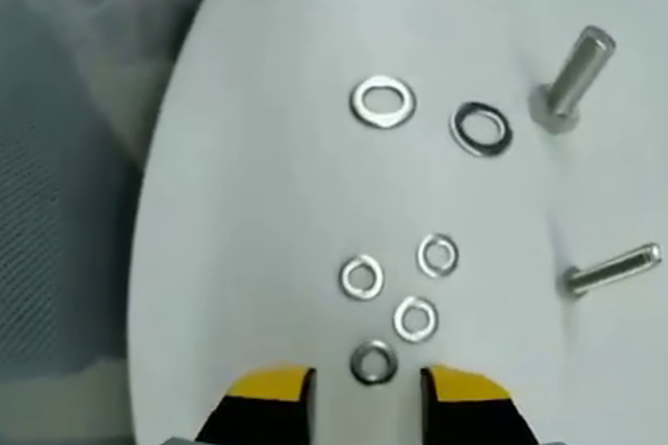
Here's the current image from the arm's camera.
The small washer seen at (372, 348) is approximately 1.9 centimetres in width.
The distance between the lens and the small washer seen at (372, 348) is 13.4 centimetres.
